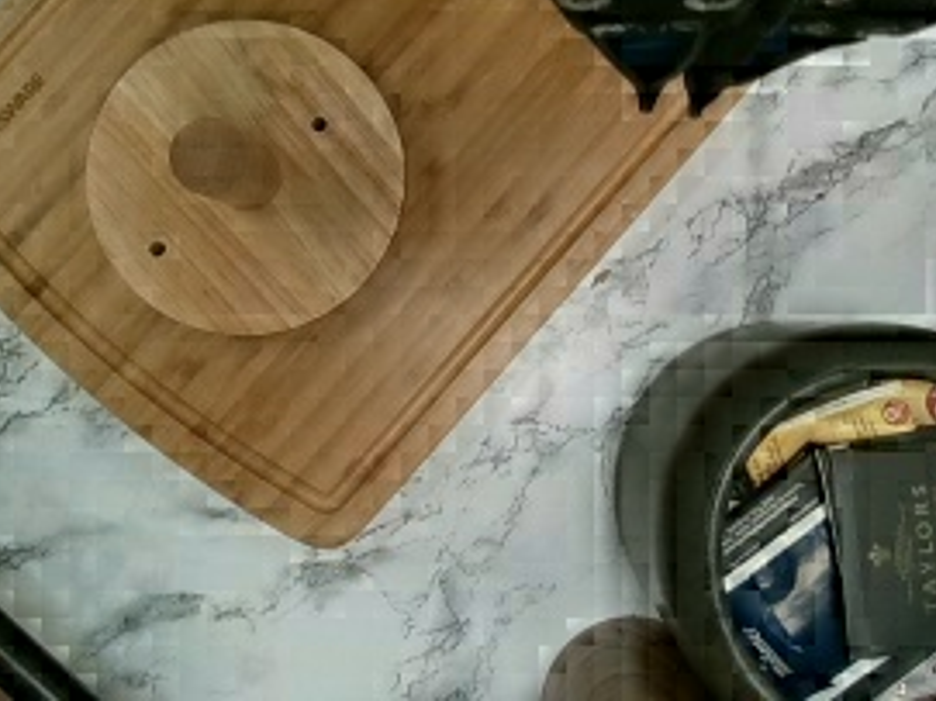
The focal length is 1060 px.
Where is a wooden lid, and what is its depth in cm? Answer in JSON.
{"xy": [243, 146], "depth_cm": 41.6}
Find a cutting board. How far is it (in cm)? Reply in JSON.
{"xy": [305, 412], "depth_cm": 50.0}
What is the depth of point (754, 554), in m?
0.394
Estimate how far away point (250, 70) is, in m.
0.481
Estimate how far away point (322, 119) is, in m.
0.481
